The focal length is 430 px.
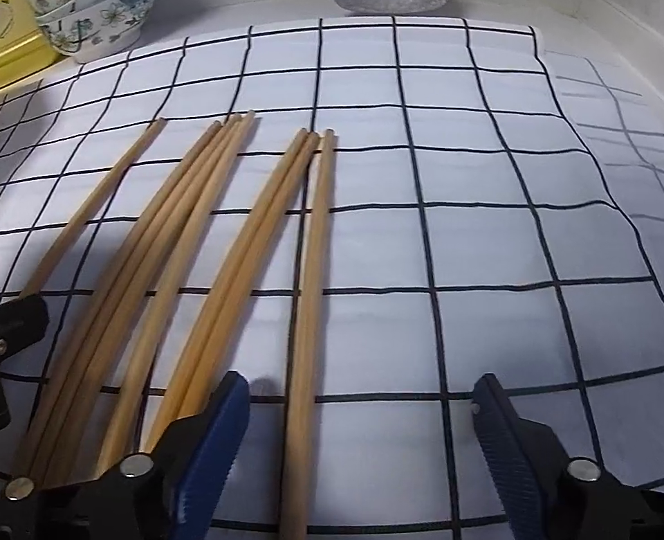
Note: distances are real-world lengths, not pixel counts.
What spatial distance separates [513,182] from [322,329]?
10.6cm

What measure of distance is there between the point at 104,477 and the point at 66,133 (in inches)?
9.54

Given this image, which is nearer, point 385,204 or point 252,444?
point 252,444

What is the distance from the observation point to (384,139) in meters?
0.195

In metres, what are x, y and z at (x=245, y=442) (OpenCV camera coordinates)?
(-0.026, 0.050, 0.115)

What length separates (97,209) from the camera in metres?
0.179

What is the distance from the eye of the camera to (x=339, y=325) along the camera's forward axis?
137 mm

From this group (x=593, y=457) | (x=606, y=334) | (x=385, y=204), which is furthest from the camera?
(x=385, y=204)

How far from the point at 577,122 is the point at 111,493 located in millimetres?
266

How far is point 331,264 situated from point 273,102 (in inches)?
4.68

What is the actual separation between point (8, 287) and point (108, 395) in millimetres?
88

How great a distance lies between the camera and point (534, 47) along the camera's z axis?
231 mm

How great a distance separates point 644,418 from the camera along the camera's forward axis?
0.105 meters

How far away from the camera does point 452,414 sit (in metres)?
0.116

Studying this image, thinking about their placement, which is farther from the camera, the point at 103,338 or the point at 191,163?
the point at 191,163

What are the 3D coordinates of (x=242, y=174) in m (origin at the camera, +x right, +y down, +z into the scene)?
(-0.040, -0.043, 0.185)

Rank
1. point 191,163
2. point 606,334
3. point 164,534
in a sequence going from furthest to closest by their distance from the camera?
point 191,163
point 606,334
point 164,534

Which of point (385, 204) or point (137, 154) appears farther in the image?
point (137, 154)

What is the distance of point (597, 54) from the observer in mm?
282

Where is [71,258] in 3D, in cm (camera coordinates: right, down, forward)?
(-11.4, -0.6, 16.2)

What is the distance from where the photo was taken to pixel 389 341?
13.2cm

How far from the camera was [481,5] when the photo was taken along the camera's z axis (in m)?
0.339
